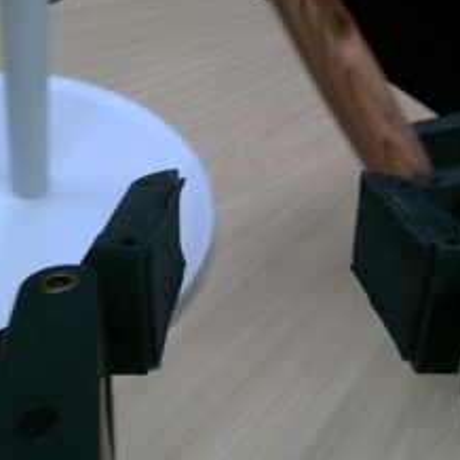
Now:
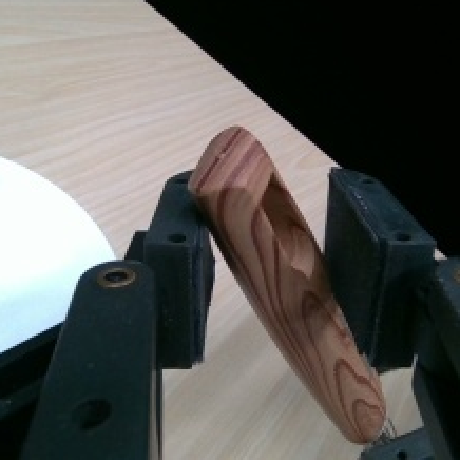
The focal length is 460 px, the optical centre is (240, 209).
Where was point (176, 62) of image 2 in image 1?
[240, 11]
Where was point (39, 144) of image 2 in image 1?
[126, 80]
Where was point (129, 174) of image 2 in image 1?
[205, 102]
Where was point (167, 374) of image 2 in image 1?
[248, 256]
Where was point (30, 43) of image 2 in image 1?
[111, 2]
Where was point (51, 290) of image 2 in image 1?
hidden
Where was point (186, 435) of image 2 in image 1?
[268, 302]
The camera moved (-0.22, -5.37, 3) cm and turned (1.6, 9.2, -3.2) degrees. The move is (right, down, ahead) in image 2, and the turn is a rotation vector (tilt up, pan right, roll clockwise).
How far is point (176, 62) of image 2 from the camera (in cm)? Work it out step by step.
In image 1: (240, 11)
Lens distortion: small
Corrected for the turn = (240, 11) rotated by (-1.6, -9.2, 3.2) degrees = (177, 22)
Shift in y = 22 - 62 = -40 px
Pixels from centre = 22 - 209 = -187 px
Depth = (focal length × move down - pixels from centre × move ahead) / shift = (460 × (-5.37) - (-187) × 3) / (-40) = (-2470.2 - (-561)) / (-40) = -1909.2 / (-40) = 47.7 cm
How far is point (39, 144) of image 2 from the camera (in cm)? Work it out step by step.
In image 1: (126, 80)
Lens distortion: small
Corrected for the turn = (126, 80) rotated by (-1.6, -9.2, 3.2) degrees = (52, 79)
Shift in y = 79 - 144 = -65 px
Pixels from centre = 79 - 209 = -130 px
Depth = (focal length × move down - pixels from centre × move ahead) / shift = (460 × (-5.37) - (-130) × 3) / (-65) = (-2470.2 - (-390)) / (-65) = -2080.2 / (-65) = 32.0 cm
